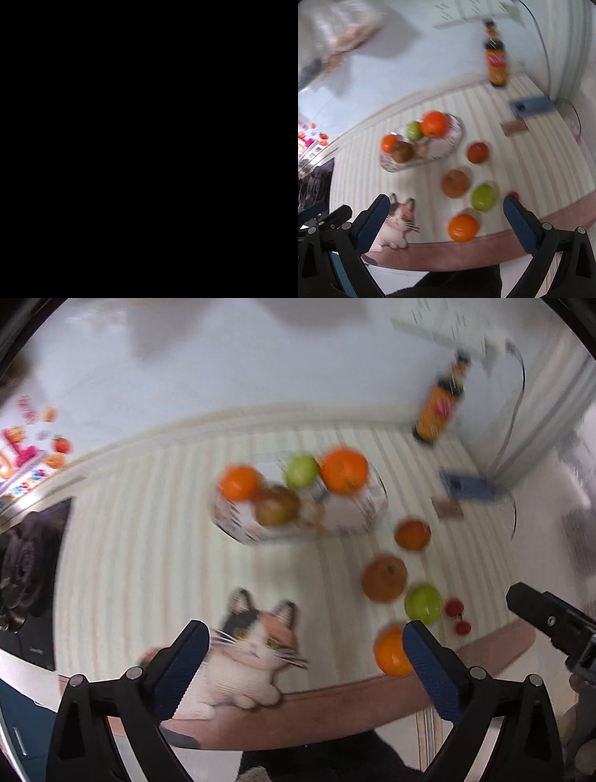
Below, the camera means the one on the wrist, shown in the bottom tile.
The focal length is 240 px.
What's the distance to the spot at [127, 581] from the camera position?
About 12.5in

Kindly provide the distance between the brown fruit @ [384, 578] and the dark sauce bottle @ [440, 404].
About 14.7in

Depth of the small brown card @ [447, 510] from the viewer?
About 15.7in

